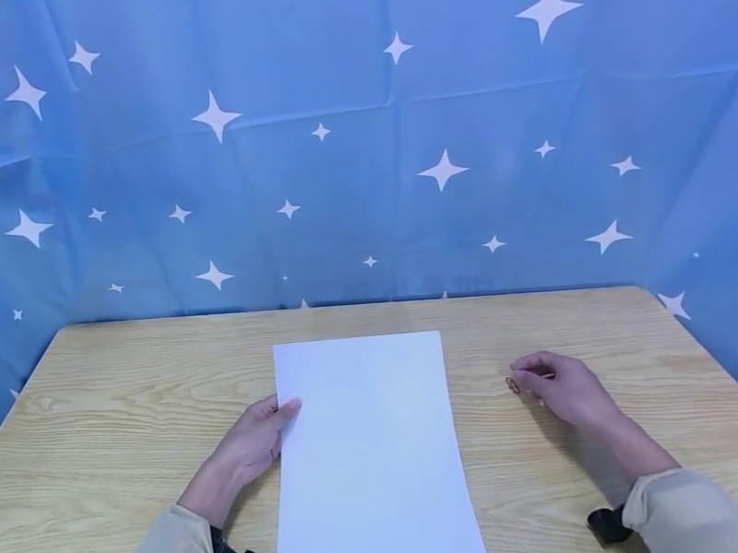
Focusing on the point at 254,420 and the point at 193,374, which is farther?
the point at 193,374

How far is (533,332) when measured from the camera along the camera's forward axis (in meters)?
0.687

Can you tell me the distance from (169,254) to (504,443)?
54.3 cm

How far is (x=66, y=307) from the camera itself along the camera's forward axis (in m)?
0.656

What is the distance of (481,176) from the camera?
0.629m

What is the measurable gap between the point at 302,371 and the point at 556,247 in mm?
444

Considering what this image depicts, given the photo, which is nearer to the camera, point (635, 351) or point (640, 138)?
point (640, 138)

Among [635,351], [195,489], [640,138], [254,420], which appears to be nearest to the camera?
[195,489]

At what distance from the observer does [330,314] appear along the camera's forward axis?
0.734m

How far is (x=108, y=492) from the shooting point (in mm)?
472

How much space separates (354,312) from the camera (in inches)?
29.11

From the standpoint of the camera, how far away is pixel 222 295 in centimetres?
70.8

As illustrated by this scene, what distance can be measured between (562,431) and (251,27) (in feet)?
2.036

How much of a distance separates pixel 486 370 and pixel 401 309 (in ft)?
0.568

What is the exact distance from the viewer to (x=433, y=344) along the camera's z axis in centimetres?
54.8

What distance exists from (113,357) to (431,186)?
0.566 m

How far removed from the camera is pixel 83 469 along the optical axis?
0.489 m

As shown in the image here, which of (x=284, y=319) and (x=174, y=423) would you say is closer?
(x=174, y=423)

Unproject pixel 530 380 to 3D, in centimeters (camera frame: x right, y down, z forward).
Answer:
(19.0, 14.0, 55.6)

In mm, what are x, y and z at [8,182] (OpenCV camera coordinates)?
(-469, -138, 508)

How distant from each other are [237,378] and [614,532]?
0.470 metres

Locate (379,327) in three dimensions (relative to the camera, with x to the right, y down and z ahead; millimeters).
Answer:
(15, 89, 696)

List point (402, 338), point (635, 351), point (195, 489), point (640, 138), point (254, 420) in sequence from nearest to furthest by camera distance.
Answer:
1. point (195, 489)
2. point (254, 420)
3. point (402, 338)
4. point (640, 138)
5. point (635, 351)
